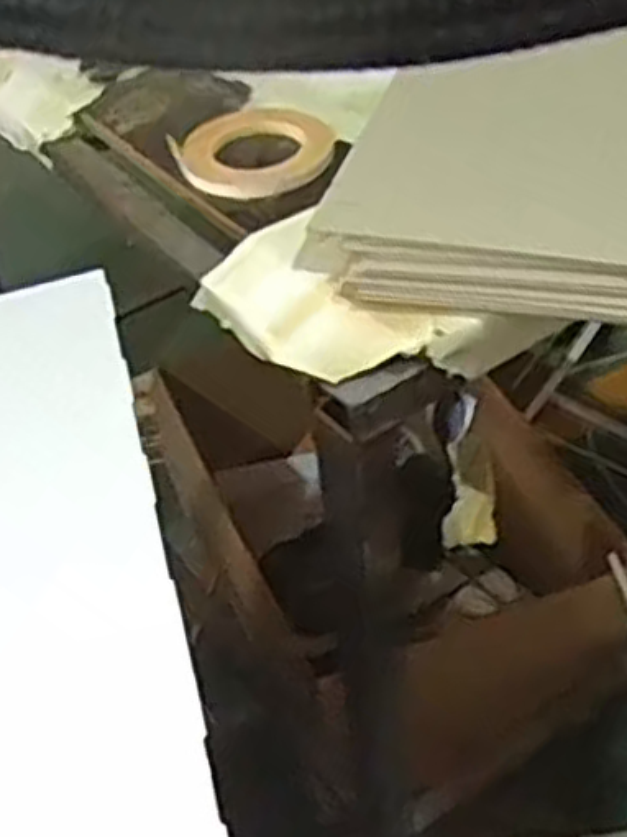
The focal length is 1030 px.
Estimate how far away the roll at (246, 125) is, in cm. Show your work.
Edge pixels: (183, 178), (331, 128)
Actual span ≈ 12.6 cm
Span in pixels = √((331 − 183)² + (178 − 128)²) = 156 px
Depth = focal length × actual span ÷ span in pixels = 1030 × 12.6 ÷ 156 = 83.2 cm
